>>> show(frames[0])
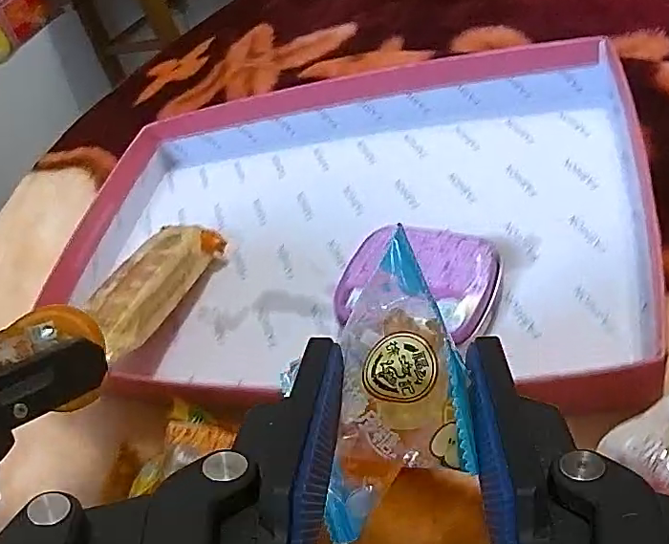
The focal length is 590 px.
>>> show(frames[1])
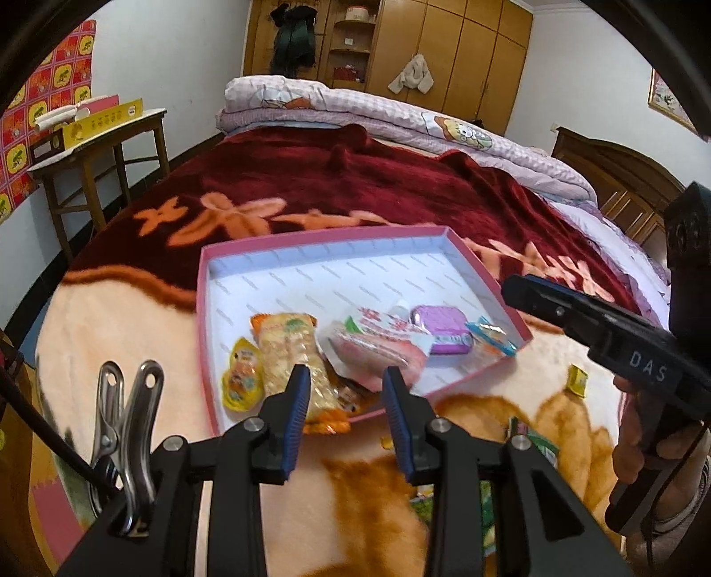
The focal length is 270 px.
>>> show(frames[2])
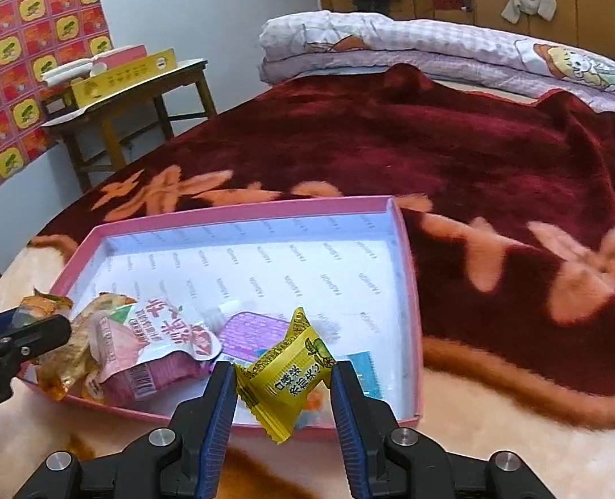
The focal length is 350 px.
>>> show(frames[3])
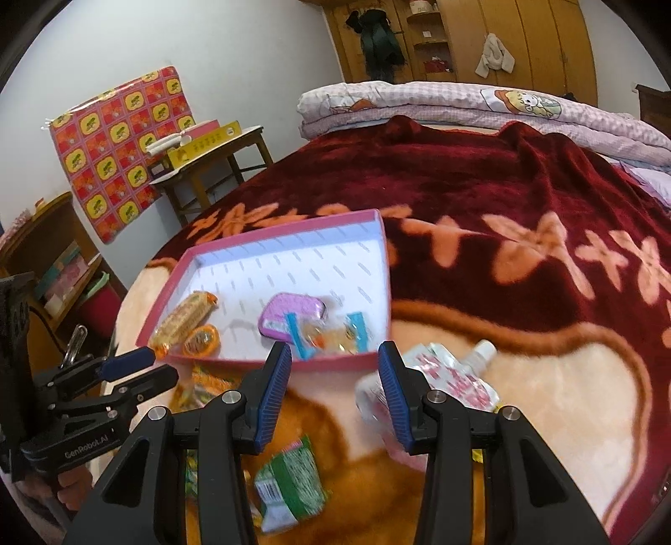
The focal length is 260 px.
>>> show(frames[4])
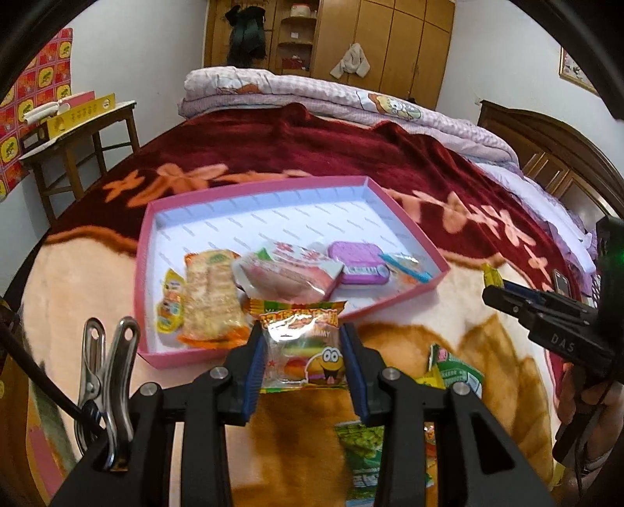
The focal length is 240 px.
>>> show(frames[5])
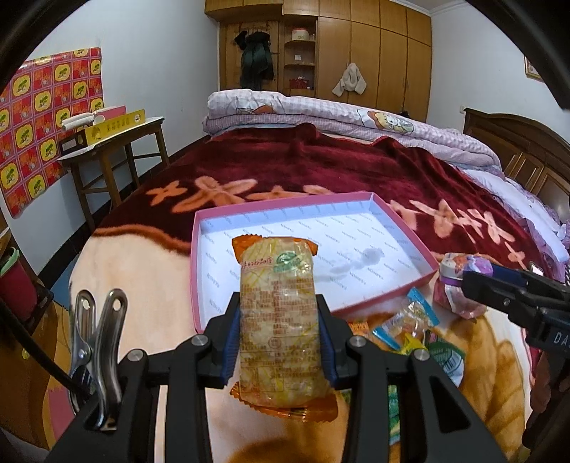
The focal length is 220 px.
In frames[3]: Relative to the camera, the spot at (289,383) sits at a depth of 7.8 inches.
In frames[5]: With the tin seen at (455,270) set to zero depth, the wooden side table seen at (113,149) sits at 23.7 inches.
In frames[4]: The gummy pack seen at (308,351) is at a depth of 4.1 inches.
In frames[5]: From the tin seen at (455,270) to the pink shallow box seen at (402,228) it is 4.4 inches.
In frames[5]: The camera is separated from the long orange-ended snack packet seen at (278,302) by 4.0 inches.
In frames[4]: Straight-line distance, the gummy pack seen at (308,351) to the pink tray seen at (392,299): 4.2 inches.
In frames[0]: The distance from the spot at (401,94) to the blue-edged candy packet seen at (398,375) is 8.4 inches.
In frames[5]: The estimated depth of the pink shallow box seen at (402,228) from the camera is 10.9 inches.
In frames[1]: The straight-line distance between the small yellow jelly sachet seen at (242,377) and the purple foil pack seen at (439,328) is 6.3 inches.
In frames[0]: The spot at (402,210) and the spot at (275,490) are 7.8 inches apart.
